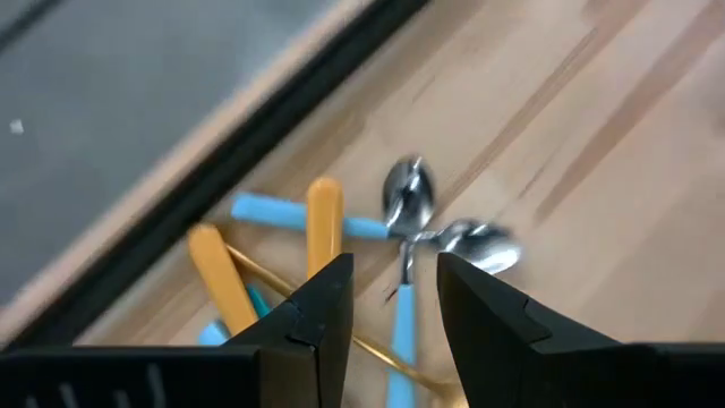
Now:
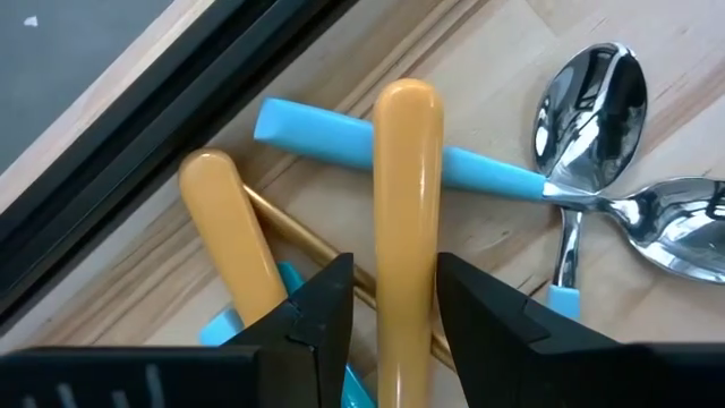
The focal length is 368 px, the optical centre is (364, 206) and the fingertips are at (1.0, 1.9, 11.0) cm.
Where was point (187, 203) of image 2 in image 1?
[192, 256]
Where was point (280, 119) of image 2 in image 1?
[247, 205]
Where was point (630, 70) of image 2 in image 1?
[425, 167]
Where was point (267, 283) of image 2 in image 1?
[243, 303]
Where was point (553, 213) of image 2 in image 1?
[400, 247]
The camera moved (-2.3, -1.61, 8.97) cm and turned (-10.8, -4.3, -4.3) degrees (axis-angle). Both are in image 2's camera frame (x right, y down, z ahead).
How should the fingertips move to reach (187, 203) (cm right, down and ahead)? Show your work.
Match in image 1: (192, 256)
Lens distortion: small
With the camera's turn undone = (192, 256) rotated by (10.8, 4.3, 4.3) degrees = (225, 174)
Parallax in x = 225 - 187 = 38 px
Pixels from centre = 225 - 364 = -139 px
Depth = (focal length * move right - pixels from centre * move ahead) / parallax = (368 * (-2.3) - (-139) * 8.97) / 38 = (-846.4 - (-1246.83)) / 38 = 400.43 / 38 = 10.5 cm
Right of the camera = (x - centre x) * depth / focal length = (187 - 364) * 10.5 / 368 = -5.1 cm
Down from the camera = (y - centre y) * depth / focal length = (203 - 206) * 10.5 / 368 = -0.1 cm
Offset = (right, down, depth) - fingertips = (-5.1, -0.1, 10.5) - (1.0, 1.9, 11.0) = (-6.1, -2.0, -0.5) cm
Between the fingers? no
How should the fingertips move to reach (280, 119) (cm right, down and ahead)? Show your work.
Match in image 1: (247, 205)
Lens distortion: small, but the shift is too small to rely on once the turn is undone
Estimated depth: about 10.8 cm
Right of the camera = (x - centre x) * depth / focal length = (280 - 364) * 10.8 / 368 = -2.5 cm
Down from the camera = (y - centre y) * depth / focal length = (119 - 206) * 10.8 / 368 = -2.6 cm
Offset = (right, down, depth) - fingertips = (-2.5, -2.6, 10.8) - (1.0, 1.9, 11.0) = (-3.5, -4.5, -0.2) cm
Between the fingers? no
